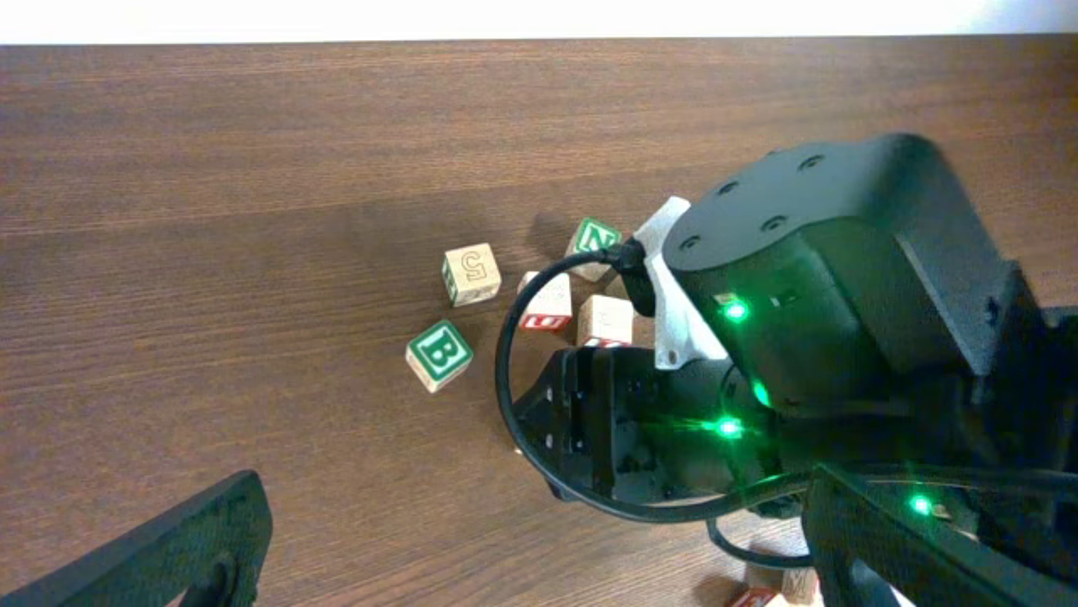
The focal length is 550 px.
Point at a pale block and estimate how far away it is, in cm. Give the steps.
Position in the image: (469, 275)
Edges: (462, 248), (479, 301)
Size in pixels = sqrt((479 - 462)^2 + (301 - 248)^2) = 56 px
True size: about 3.7 cm
Distance from the camera = focal length * true size / size in pixels = 550 * 3.7 / 56 = 36.3 cm
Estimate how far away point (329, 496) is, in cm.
31.6
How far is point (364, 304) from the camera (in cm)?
36.3
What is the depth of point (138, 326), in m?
0.323
